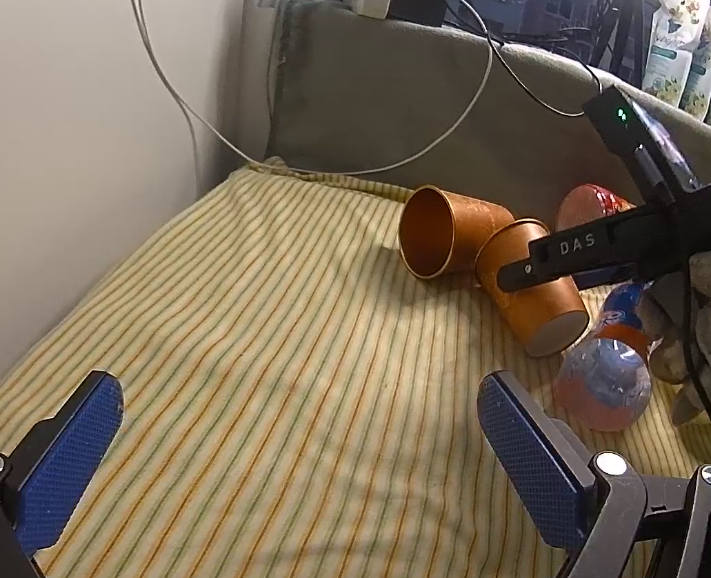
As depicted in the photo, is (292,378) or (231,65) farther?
(231,65)

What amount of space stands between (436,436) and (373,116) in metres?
0.35

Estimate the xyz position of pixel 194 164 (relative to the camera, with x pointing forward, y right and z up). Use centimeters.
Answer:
(42.8, -17.5, 13.6)

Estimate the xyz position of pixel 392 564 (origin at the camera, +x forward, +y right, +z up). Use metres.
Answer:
(0.152, 0.019, -0.117)

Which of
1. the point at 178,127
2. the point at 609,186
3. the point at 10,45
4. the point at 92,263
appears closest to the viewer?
the point at 10,45

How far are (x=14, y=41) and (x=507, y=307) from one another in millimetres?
362

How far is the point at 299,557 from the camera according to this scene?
0.486ft

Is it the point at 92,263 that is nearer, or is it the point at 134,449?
the point at 134,449

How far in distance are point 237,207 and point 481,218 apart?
0.692ft

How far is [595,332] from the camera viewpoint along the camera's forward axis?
0.23 metres

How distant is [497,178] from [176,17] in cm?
36.7

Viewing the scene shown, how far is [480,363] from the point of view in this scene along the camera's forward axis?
0.27 meters

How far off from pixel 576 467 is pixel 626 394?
0.609ft

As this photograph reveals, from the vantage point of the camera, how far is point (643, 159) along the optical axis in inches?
6.89

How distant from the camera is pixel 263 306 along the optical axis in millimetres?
274

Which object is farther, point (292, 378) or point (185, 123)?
point (185, 123)

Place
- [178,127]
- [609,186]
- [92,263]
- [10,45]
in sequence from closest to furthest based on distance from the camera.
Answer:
[10,45] → [92,263] → [178,127] → [609,186]

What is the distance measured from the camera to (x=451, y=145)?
1.433ft

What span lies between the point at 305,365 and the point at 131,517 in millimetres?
127

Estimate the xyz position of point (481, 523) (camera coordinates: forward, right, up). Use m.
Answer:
(0.174, 0.063, -0.112)

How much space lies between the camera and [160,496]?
0.15 meters

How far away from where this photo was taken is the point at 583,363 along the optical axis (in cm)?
22.9

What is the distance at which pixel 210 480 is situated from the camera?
16.8cm
